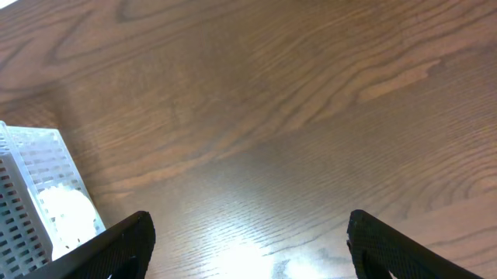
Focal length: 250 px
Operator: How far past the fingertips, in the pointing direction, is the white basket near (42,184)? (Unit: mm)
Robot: 200 mm
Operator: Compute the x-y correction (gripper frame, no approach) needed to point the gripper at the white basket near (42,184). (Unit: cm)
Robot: 27.0 cm to the left and 12.1 cm down
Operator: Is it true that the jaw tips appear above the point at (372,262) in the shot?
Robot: yes
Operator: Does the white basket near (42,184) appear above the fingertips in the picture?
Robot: yes
